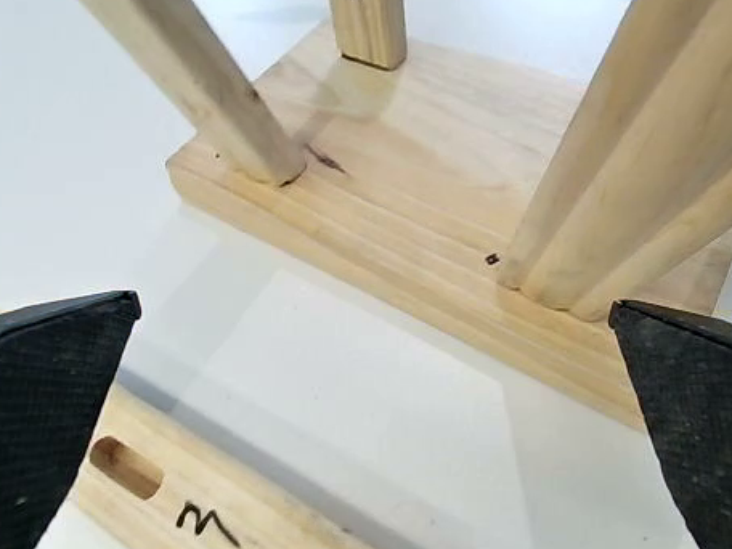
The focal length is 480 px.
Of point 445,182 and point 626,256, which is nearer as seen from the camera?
point 626,256

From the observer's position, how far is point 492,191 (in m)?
0.205

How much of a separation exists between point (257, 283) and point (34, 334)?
14.7 cm

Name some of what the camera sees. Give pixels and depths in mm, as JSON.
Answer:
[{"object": "loose slotted leg", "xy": [251, 540], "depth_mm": 136}]

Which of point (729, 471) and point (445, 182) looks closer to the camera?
point (729, 471)

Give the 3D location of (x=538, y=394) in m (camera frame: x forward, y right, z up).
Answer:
(0.176, 0.063, -0.044)

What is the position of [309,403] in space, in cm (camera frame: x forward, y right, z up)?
(18.6, -2.1, -4.9)

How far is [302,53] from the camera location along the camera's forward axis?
27.7cm

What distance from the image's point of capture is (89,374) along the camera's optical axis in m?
0.084

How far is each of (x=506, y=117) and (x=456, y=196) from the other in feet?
0.186

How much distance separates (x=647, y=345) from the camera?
84 mm

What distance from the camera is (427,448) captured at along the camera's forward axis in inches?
6.74

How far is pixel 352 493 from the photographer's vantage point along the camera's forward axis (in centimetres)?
16.6

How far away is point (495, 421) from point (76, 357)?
13.7 cm

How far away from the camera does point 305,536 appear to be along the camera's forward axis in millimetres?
135

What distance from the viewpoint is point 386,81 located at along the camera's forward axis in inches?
10.07

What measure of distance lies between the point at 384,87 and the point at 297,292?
12.0 centimetres

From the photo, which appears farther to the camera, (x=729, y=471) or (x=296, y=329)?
(x=296, y=329)
